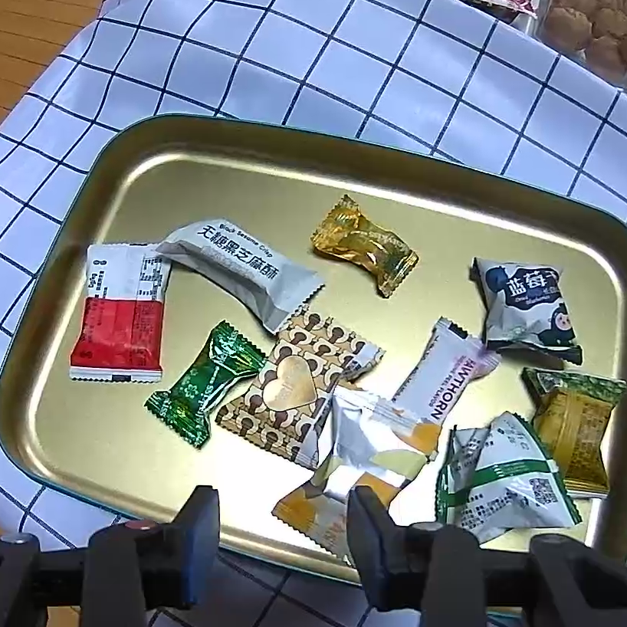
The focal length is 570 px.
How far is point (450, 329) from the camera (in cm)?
27.3
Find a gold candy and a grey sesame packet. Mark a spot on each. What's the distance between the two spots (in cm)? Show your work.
Gold candy: pixel (363, 243), depth ≈ 28.1 cm
Grey sesame packet: pixel (241, 266), depth ≈ 27.4 cm
Gap in the image plane ≈ 6.2 cm
Depth gap = 28.1 - 27.4 = 0.7 cm
Total distance = √(gap in the image plane² + depth gap²) = √(6.2² + 0.7²) = 6.2 cm
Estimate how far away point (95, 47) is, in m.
0.334
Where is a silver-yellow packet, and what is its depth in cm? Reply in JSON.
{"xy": [356, 465], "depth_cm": 24.6}
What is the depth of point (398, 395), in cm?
26.4
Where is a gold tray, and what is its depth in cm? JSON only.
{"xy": [201, 189], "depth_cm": 31.2}
